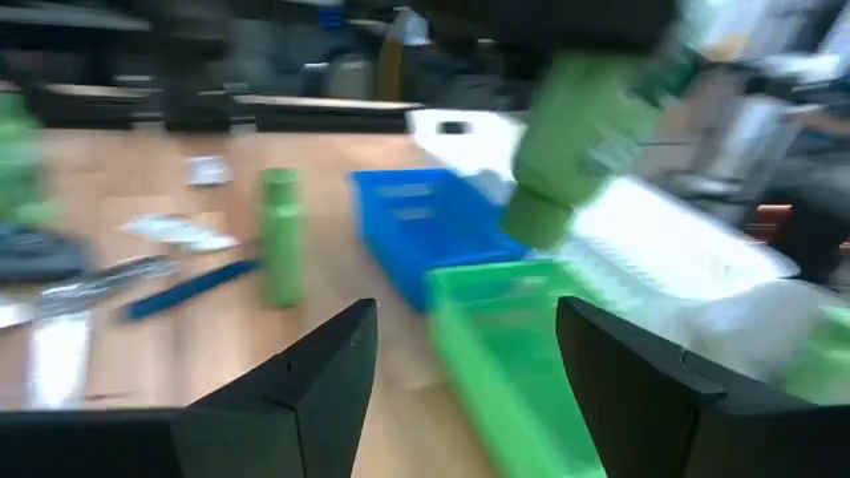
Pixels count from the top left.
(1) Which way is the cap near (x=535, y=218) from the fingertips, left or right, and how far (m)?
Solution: right by 0.021
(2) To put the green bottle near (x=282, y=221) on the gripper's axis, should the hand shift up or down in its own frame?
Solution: down
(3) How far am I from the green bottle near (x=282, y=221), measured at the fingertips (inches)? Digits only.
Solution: 7.9
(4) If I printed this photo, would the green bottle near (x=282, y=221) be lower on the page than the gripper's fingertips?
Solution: no
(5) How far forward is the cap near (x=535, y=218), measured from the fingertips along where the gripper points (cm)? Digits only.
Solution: 3.2
